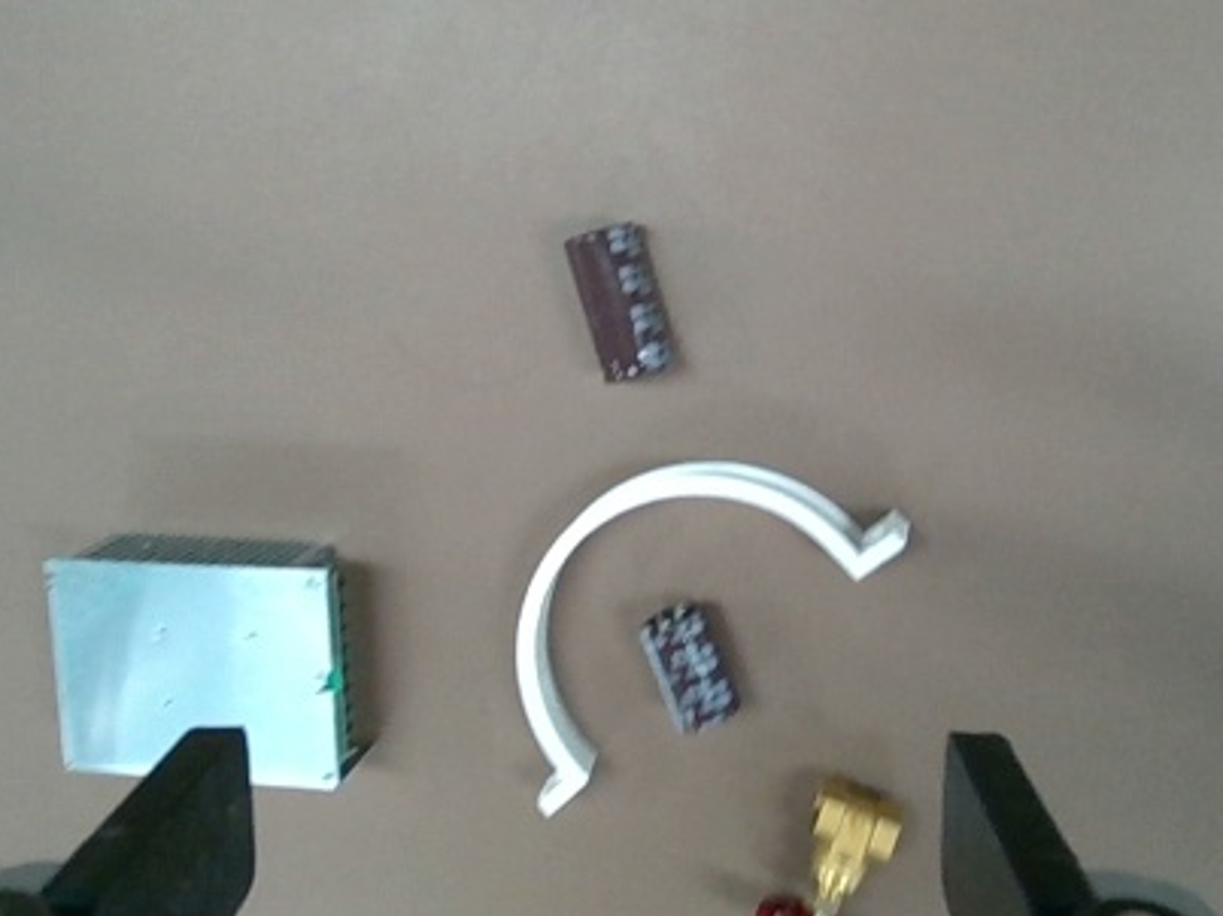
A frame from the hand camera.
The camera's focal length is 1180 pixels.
the dark brown capacitor seen at (611,265) width across (centimeters): 3.1
true distance the dark brown capacitor seen at (611,265) to the grey box seen at (180,629) (centimeters): 24.6
the dark brown capacitor seen at (611,265) len (centimeters): 6.2
camera-to-white curved bracket distance (centimeters): 47.3
